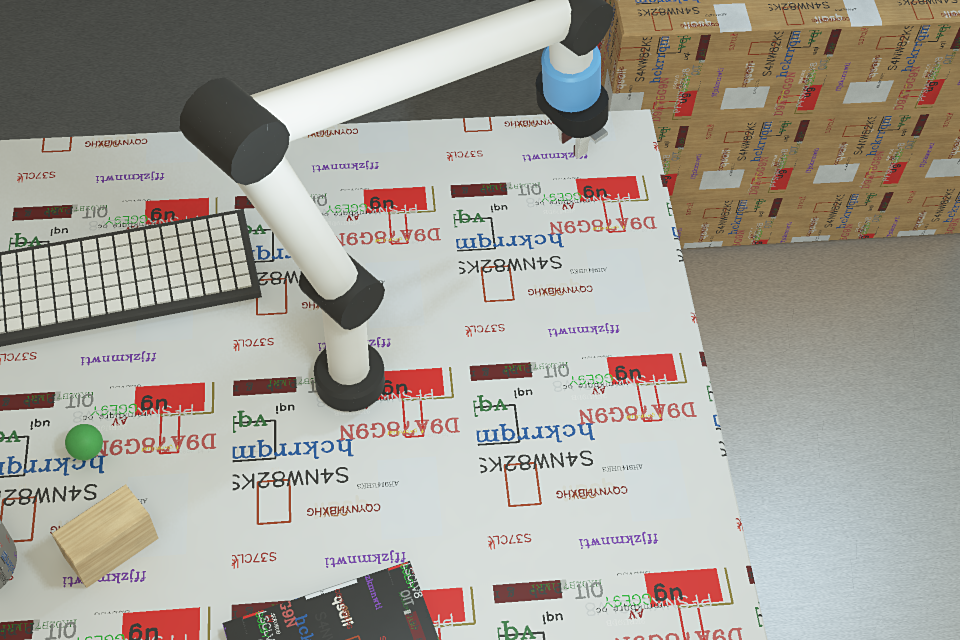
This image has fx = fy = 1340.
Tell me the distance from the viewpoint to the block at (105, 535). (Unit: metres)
1.36 metres

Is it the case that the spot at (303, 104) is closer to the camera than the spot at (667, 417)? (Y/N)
Y

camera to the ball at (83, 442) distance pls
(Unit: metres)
1.45 metres

